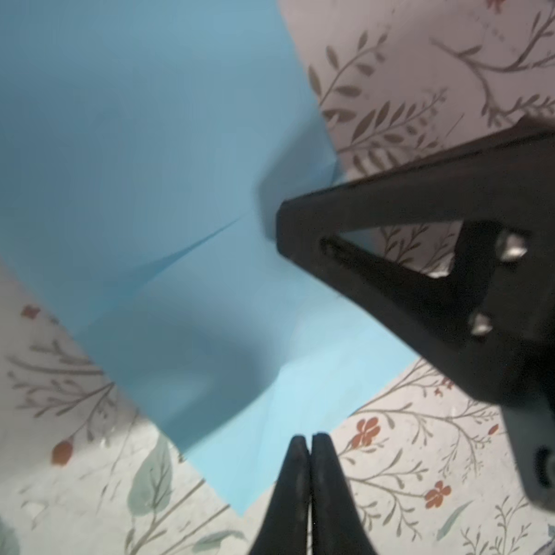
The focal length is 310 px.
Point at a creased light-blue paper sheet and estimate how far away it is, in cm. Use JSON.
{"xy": [116, 130], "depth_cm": 8.5}
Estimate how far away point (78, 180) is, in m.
0.09
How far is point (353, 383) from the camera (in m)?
0.14
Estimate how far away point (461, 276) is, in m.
0.10
